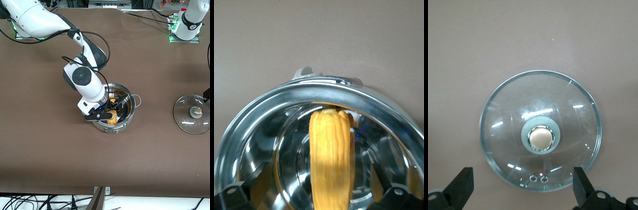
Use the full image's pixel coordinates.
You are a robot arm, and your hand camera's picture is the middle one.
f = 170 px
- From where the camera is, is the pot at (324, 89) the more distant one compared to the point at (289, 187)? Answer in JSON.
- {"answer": false}
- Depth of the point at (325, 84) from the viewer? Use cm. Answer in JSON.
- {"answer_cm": 14.5}
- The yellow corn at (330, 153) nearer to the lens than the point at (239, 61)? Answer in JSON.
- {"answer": true}
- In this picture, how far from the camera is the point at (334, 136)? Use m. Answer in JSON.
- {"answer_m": 0.162}
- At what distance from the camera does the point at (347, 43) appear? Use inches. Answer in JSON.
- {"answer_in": 10.6}
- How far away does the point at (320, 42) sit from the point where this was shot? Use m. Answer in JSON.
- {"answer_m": 0.284}
